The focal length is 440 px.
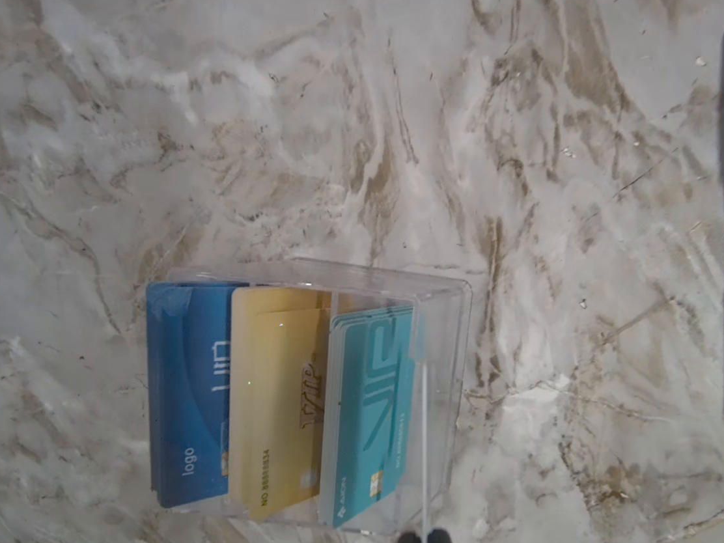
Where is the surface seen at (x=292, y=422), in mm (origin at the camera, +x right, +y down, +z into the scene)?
(-28, 61, 189)

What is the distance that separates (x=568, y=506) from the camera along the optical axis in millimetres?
202

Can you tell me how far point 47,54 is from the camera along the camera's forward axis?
276mm

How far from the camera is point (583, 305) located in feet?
0.630

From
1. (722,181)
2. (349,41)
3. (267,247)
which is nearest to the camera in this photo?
(722,181)

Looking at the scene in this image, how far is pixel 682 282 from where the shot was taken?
17.7 centimetres

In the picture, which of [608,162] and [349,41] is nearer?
[608,162]

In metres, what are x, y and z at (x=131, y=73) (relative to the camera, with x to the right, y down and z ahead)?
(-0.119, -0.096, 0.260)

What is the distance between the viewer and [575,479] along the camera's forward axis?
20.0 centimetres

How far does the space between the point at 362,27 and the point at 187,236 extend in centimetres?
13.8

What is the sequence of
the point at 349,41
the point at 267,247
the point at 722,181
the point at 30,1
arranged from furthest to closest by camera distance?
the point at 30,1 → the point at 267,247 → the point at 349,41 → the point at 722,181

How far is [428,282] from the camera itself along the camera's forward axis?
21.2 cm

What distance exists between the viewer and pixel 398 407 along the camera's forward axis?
205mm

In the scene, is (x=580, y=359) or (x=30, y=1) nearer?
(x=580, y=359)

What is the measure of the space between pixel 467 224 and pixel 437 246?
17 mm

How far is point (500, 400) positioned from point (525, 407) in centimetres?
1.3

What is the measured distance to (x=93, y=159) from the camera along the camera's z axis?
0.275 m

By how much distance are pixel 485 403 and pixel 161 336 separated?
147 millimetres

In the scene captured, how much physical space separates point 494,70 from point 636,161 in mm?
73

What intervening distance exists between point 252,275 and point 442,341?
108 millimetres

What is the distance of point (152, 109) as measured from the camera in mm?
258

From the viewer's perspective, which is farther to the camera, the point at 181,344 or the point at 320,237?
the point at 320,237

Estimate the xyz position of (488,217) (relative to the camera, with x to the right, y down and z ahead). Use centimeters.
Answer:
(6.0, -2.3, 20.3)
